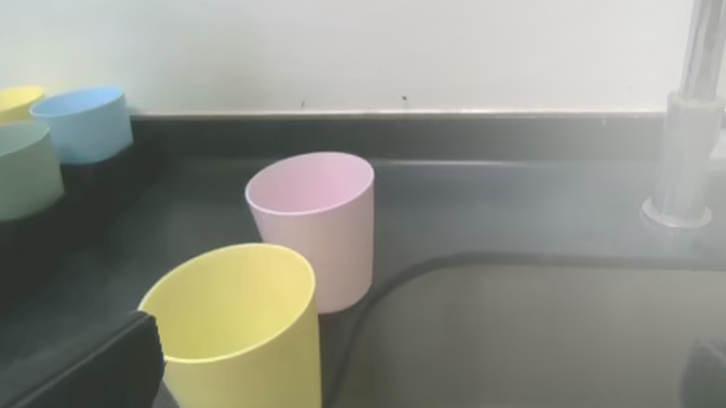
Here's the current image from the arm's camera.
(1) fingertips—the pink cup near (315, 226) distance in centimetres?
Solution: roughly 21 cm
